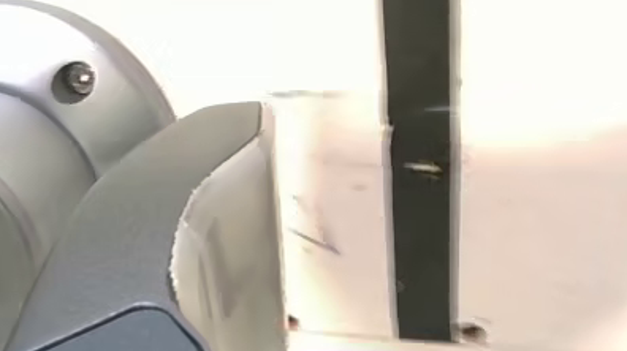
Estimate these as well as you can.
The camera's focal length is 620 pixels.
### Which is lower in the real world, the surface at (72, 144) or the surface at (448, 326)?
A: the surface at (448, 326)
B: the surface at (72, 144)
A: the surface at (448, 326)

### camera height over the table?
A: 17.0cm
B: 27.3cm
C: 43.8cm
A: 17.0cm

